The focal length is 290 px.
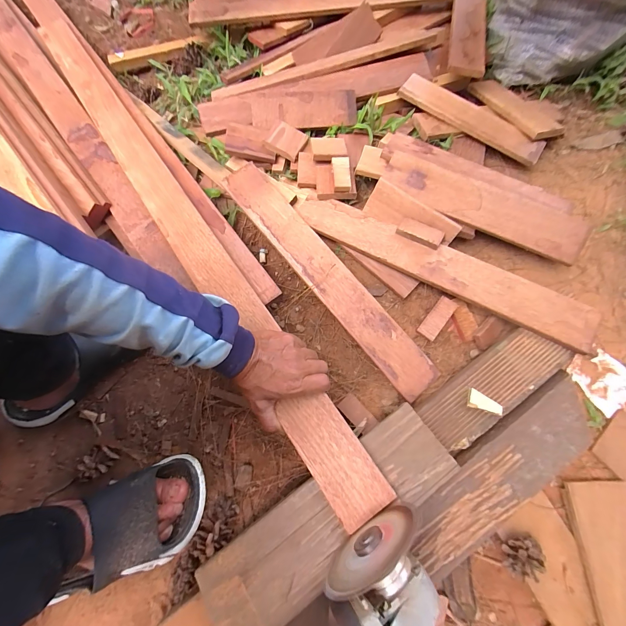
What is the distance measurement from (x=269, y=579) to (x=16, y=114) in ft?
2.937

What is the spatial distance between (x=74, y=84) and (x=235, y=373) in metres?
0.727

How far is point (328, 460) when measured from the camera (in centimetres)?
33.1

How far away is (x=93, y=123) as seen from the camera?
561mm

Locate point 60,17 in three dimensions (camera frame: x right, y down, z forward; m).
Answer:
(-0.611, -0.715, 0.696)

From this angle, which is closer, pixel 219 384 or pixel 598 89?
pixel 219 384

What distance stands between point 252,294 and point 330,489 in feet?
0.862

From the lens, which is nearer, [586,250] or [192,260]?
[192,260]

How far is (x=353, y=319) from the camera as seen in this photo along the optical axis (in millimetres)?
429

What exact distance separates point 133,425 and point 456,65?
85.2 centimetres

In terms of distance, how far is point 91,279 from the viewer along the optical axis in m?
0.208

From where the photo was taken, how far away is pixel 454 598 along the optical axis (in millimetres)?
341

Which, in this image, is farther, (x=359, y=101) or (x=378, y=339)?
(x=359, y=101)

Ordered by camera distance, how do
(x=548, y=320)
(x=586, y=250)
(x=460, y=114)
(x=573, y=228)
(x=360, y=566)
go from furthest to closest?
1. (x=460, y=114)
2. (x=586, y=250)
3. (x=573, y=228)
4. (x=548, y=320)
5. (x=360, y=566)

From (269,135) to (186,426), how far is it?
50.6 centimetres

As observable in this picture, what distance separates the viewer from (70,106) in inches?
23.17

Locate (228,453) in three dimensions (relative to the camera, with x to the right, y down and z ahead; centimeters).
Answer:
(-11.7, 19.6, 40.0)

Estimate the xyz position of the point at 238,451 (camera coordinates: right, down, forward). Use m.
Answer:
(-0.103, 0.192, 0.400)

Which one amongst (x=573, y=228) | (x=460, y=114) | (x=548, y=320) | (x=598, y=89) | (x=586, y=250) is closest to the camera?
(x=548, y=320)

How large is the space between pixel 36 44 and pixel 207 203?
650 millimetres

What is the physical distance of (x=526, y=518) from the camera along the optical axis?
359 millimetres

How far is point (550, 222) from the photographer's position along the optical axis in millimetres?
428

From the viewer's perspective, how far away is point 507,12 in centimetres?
58.7
